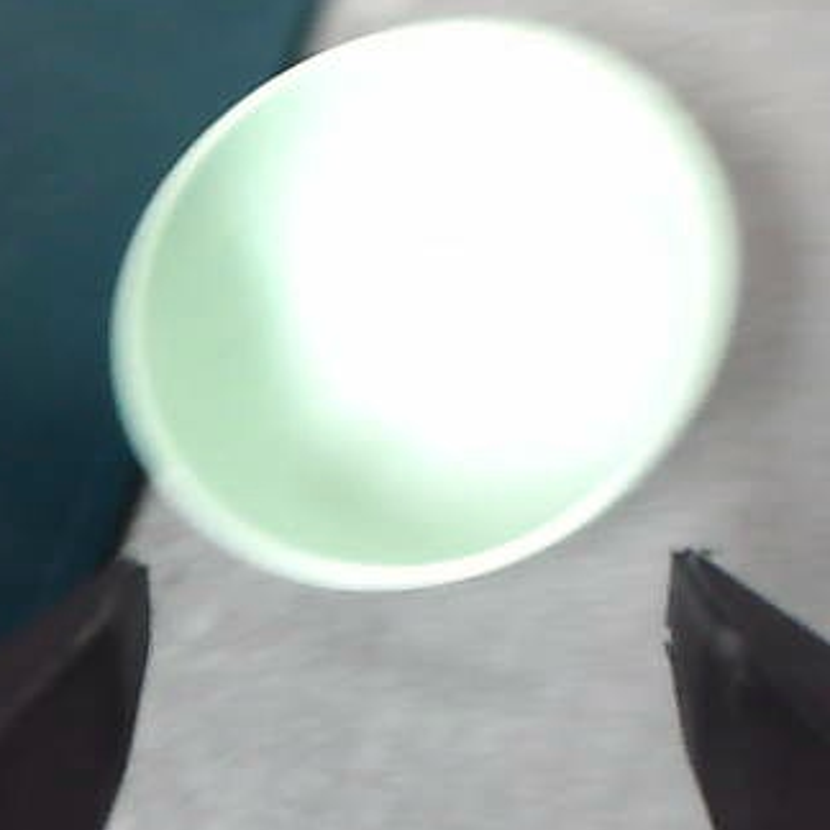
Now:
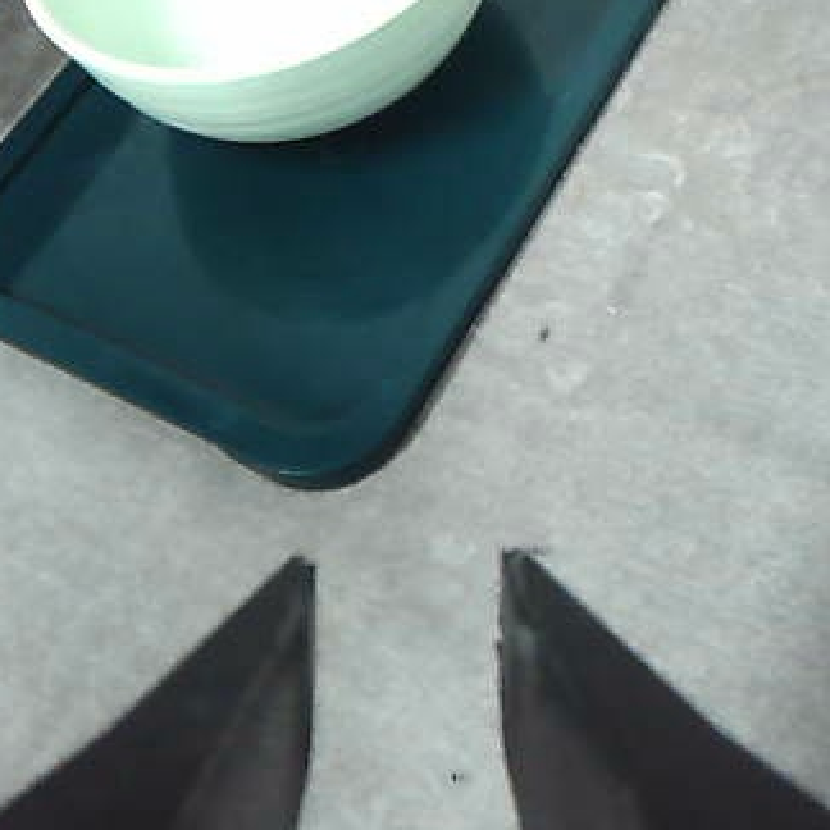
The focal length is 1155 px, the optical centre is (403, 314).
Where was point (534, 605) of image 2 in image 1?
on the gripper
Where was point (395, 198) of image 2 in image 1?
[21, 460]
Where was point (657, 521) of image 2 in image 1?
[296, 766]
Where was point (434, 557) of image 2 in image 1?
out of view
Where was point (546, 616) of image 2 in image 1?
on the gripper
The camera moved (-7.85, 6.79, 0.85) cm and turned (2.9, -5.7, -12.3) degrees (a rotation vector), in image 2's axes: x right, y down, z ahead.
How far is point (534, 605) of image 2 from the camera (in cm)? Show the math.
Match in image 1: it moves with the camera, so can't triangulate
Depth ≈ 11.0 cm
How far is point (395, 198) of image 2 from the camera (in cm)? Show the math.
Match in image 1: (21, 460)
Lens distortion: small
With the camera's turn undone = (21, 460) rotated by (-2.9, 5.7, 12.3) degrees = (114, 443)
Shift in x = 114 − 395 = -281 px
Pixels from centre = 114 − 403 = -289 px
Depth = (focal length × move right − pixels from centre × move ahead) / shift = (1155 × (-7.85) − (-289) × 0.85) / (-281) = (-9066.75 − (-245.65)) / (-281) = -8821.1 / (-281) = 31.4 cm
